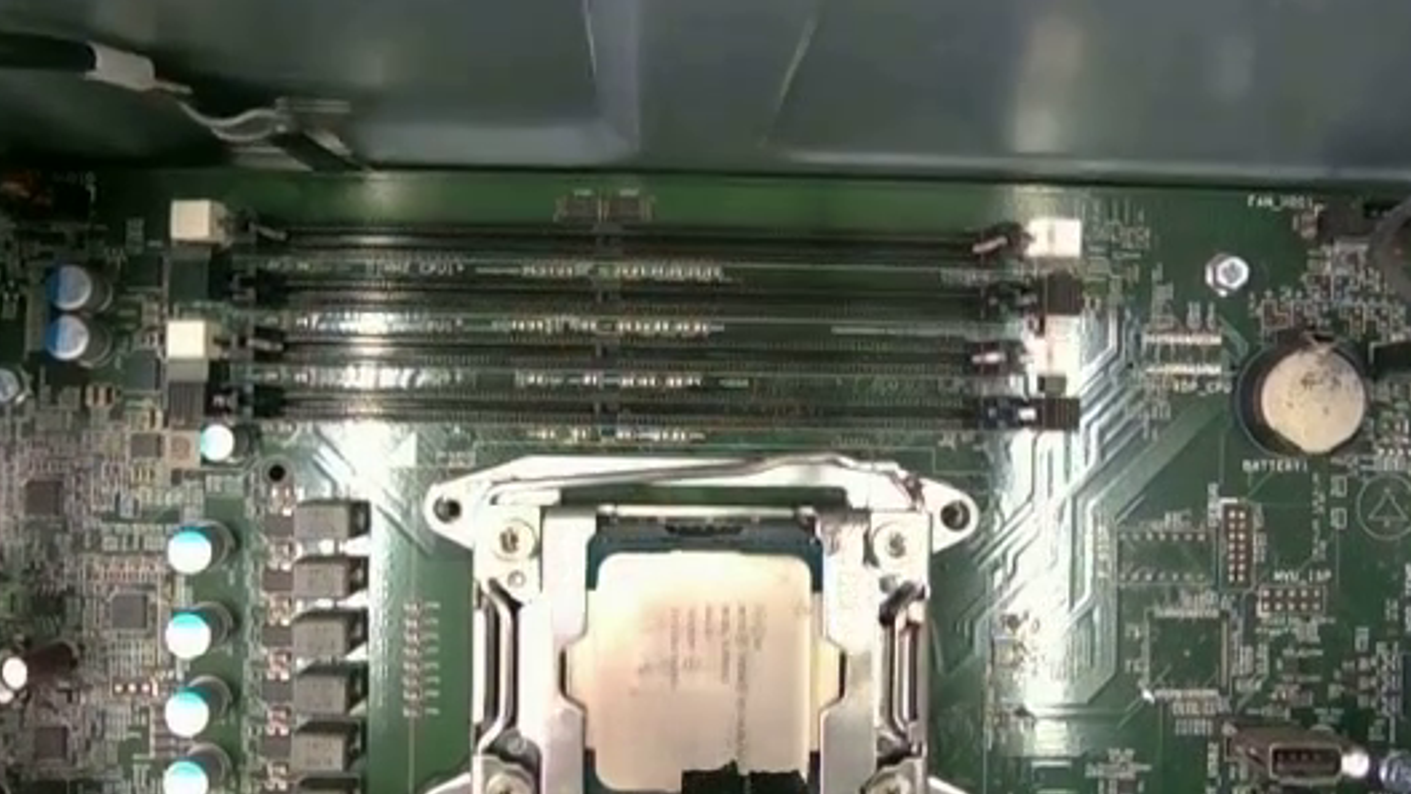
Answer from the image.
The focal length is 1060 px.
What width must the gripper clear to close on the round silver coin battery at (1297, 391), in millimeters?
About 24 mm.
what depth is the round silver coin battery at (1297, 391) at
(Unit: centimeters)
About 19.7 cm.
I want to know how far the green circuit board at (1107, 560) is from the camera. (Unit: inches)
About 7.9 in.
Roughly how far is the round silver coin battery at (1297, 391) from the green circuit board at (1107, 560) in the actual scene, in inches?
About 1.9 in.
